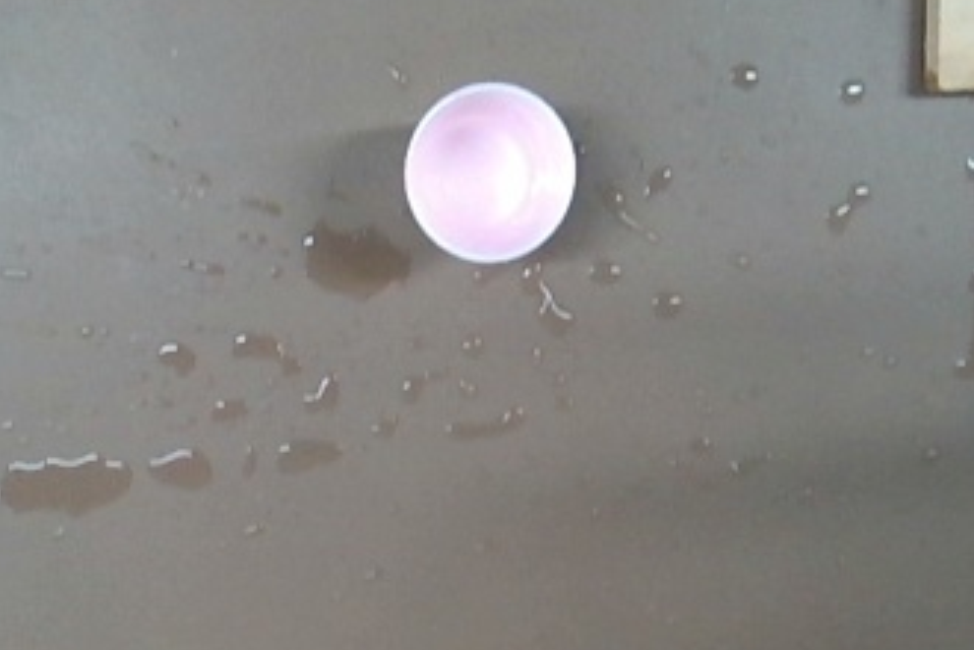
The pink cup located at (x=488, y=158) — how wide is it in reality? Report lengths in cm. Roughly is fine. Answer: Somewhere near 9 centimeters.
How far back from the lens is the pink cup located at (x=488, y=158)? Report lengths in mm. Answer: 575 millimeters or so.
